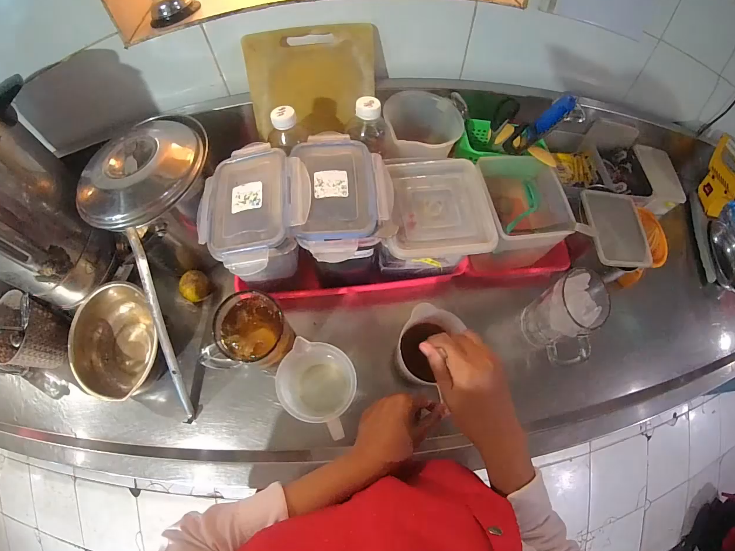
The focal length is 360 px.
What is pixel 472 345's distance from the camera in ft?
1.181

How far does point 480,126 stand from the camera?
547 mm

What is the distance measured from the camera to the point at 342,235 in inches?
15.85

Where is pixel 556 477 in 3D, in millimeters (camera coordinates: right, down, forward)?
(862, 852, 1243)

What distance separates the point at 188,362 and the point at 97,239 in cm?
25.6

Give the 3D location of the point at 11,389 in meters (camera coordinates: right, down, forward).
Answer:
(-0.770, 0.234, 0.463)

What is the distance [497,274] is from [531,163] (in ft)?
0.636

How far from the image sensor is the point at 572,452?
1245mm

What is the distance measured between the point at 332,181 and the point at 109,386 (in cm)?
48.8

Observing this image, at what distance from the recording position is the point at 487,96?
1.755ft

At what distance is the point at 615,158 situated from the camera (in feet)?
2.057

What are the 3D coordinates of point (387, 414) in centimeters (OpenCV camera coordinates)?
(2.5, 15.6, 38.6)

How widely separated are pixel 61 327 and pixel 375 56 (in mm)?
720

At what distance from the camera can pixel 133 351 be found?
0.521 meters

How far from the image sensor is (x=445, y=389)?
1.169ft

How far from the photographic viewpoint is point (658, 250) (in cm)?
55.3

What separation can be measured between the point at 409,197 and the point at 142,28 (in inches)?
19.71

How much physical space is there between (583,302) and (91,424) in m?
0.820
